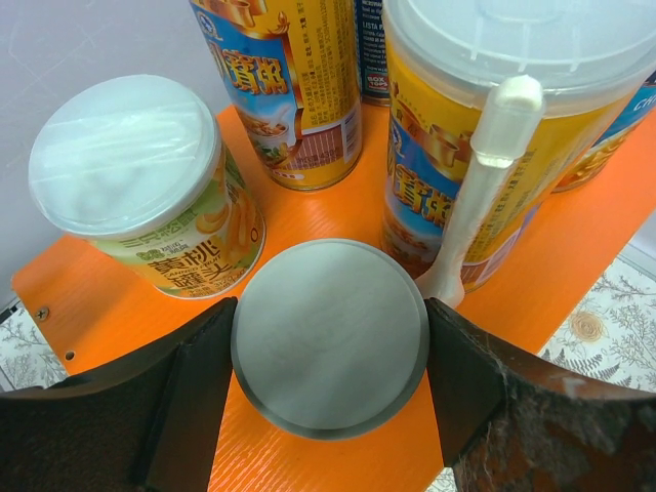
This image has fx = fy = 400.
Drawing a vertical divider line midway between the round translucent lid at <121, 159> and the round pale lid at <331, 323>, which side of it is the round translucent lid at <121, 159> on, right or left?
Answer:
left
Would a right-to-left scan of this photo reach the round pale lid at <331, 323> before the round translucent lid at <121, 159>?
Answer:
yes
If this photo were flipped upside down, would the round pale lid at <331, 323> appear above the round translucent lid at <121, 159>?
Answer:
yes
